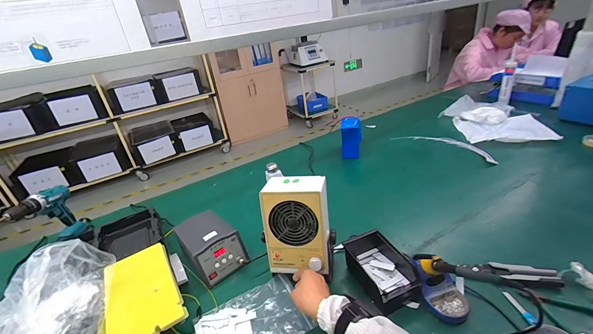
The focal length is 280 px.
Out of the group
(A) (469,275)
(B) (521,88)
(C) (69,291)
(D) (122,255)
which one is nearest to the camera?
(A) (469,275)

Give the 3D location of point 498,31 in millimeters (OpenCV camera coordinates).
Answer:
(1228, -823, 1732)

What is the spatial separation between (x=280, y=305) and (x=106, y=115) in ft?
7.871

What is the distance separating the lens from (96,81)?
2.235 m

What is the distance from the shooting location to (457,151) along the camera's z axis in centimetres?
115.3

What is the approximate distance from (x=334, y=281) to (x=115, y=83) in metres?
2.482

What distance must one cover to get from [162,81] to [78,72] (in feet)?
1.923

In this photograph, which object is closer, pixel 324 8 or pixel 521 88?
pixel 324 8

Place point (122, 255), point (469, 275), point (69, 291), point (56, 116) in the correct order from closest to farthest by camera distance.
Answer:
point (469, 275) → point (69, 291) → point (122, 255) → point (56, 116)

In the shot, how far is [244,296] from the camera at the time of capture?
0.672 metres

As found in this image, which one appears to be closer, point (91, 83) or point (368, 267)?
point (368, 267)

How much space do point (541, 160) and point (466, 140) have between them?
254mm

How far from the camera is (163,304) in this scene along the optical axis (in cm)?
59.1

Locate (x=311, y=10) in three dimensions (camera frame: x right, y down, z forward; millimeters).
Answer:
(30, -309, 562)

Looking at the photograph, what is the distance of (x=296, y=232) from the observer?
63.7 cm

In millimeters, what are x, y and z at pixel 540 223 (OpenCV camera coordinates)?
(669, 156, 780)

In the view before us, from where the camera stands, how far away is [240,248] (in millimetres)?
757

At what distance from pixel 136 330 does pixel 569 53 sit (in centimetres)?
210.8

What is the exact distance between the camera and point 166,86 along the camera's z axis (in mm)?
2454

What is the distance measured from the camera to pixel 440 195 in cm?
93.6

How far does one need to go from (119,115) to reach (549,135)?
281.1 cm

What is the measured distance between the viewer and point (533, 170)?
0.988 m

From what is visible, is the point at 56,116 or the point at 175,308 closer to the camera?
the point at 175,308
